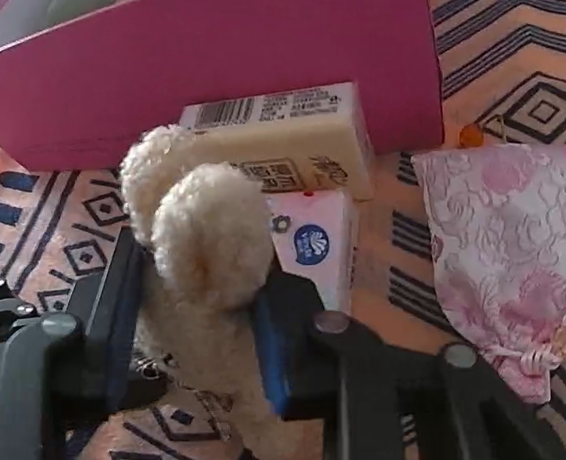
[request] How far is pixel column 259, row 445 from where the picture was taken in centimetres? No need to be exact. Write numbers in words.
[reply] fourteen centimetres
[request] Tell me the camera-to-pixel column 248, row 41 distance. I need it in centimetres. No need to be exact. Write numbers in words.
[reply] fifteen centimetres
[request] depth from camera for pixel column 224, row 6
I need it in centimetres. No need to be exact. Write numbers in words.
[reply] thirteen centimetres
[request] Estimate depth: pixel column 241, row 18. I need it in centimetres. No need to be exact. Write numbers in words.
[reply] fourteen centimetres
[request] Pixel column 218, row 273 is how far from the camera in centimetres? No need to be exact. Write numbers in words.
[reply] ten centimetres
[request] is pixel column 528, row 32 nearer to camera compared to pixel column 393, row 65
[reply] no
